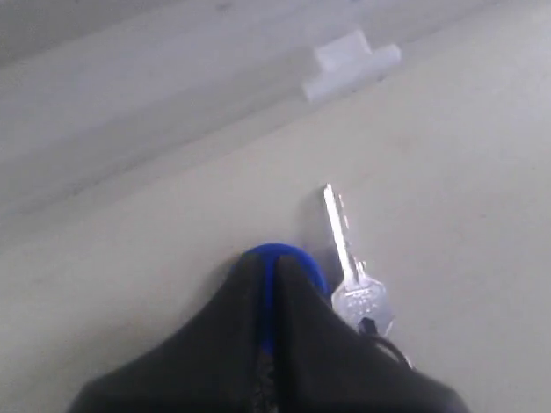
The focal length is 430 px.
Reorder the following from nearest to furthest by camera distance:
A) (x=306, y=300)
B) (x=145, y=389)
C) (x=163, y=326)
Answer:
(x=145, y=389) < (x=306, y=300) < (x=163, y=326)

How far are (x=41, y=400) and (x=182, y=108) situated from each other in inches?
3.71

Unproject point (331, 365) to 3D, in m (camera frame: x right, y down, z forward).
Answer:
(0.009, 0.024, 0.068)

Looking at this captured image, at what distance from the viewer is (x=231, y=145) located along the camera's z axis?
140 mm

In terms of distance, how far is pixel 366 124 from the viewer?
0.479ft

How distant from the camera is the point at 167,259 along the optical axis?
13.3 centimetres

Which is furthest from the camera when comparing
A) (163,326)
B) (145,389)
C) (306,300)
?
(163,326)

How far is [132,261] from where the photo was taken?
0.433ft

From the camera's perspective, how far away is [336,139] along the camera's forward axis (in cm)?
14.4

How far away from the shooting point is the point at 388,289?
14.0cm

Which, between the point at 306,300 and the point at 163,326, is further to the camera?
the point at 163,326

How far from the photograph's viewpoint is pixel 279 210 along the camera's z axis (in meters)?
0.139

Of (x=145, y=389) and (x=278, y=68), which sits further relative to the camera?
(x=278, y=68)

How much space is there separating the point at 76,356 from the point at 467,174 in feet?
0.444

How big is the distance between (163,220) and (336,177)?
57mm

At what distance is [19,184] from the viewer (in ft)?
0.429

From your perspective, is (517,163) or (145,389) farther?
(517,163)

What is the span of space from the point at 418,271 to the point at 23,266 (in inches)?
4.76

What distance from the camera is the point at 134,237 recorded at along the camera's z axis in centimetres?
13.3

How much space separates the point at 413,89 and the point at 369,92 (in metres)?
0.016

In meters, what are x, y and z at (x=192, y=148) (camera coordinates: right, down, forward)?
(-0.027, -0.019, 0.138)

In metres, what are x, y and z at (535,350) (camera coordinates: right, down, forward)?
(0.084, 0.046, 0.144)

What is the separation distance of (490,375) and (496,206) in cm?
5.4
